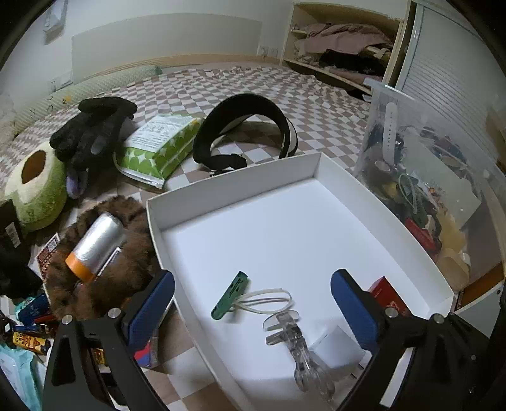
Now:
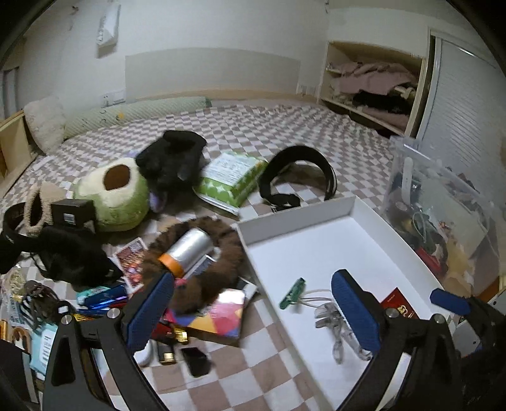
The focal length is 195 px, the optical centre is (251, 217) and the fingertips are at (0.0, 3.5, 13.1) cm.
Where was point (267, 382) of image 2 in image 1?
out of view
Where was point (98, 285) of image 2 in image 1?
[27, 296]
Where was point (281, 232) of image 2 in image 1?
[218, 205]
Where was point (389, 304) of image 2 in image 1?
[379, 299]
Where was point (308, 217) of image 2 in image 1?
[257, 182]
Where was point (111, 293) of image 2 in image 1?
[36, 305]
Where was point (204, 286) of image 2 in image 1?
[97, 298]
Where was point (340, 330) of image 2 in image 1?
[300, 354]
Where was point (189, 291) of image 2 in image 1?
[82, 306]
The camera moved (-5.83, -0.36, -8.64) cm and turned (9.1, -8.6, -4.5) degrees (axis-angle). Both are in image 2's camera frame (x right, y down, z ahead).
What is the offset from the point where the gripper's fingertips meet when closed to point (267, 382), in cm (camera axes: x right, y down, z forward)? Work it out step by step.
Match in image 1: out of view, so can't triangulate
Estimated depth ≈ 16.0 cm
Right of the camera ≈ 1.8 cm
Down from the camera ≈ 18.7 cm
Offset = (right, down, depth) − fingertips = (1.8, 18.7, 16.0) − (0.0, 3.5, 13.1) = (1.8, 15.2, 2.9) cm
Would the fingertips close on that exact spot? no
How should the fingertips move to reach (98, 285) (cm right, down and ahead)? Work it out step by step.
Match in image 1: (27, 296)
Lens distortion: too large to triangulate
Estimated depth ≈ 22.0 cm
Right of the camera ≈ -23.7 cm
Down from the camera ≈ 10.7 cm
Offset = (right, down, depth) − fingertips = (-23.7, 10.7, 22.0) − (0.0, 3.5, 13.1) = (-23.7, 7.2, 8.9) cm
Would the fingertips close on that exact spot? no
